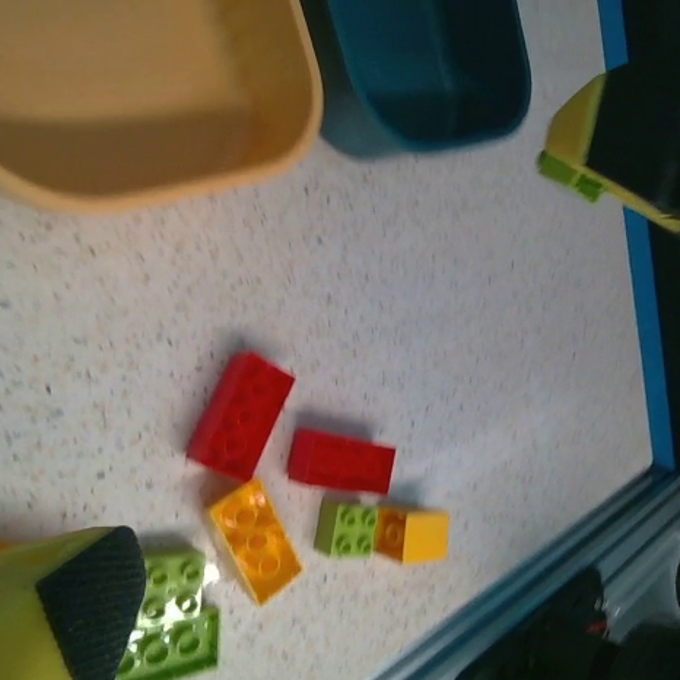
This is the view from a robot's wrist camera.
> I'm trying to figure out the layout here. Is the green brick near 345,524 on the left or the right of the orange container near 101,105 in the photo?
right
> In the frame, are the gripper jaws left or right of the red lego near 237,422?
right
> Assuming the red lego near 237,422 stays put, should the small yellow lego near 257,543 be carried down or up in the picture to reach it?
up
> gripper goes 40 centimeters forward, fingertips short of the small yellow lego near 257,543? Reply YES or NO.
NO
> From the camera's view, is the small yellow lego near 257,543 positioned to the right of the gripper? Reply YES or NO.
NO
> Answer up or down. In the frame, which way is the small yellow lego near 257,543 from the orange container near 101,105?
down
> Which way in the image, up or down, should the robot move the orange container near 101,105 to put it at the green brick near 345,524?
down
